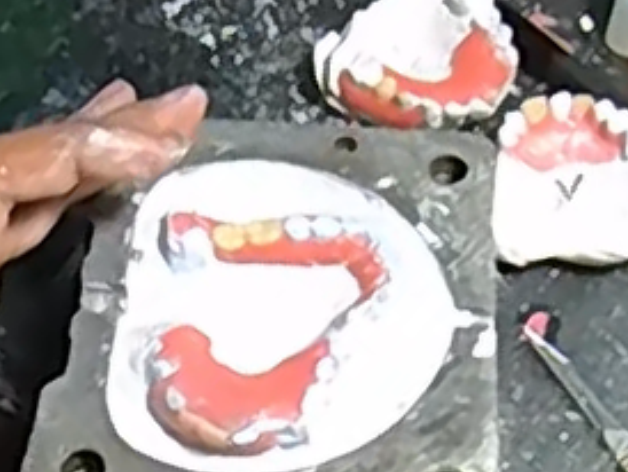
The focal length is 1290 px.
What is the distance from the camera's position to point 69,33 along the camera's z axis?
0.45 metres

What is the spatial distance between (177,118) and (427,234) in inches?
3.02

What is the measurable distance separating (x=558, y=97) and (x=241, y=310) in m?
0.13

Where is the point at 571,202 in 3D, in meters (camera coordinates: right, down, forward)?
(0.080, -0.010, 0.400)

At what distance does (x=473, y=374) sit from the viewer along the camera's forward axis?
1.070ft

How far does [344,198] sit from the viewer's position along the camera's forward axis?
361 mm

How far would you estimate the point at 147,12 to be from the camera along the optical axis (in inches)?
18.00

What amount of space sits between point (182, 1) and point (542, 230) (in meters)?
0.16

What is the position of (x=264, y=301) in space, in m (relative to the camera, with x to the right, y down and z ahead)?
(-0.013, 0.018, 0.347)

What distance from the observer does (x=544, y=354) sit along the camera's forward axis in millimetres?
375

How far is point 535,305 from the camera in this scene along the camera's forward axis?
15.13 inches

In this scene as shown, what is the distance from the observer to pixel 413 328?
13.14 inches

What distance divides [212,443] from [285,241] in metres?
0.07

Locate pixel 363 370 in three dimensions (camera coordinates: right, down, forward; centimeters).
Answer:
(1.3, 3.4, 32.6)

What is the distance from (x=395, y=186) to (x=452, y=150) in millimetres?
22

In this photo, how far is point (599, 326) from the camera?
1.250ft

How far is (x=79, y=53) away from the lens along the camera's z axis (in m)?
0.45

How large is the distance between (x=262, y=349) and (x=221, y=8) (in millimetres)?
163
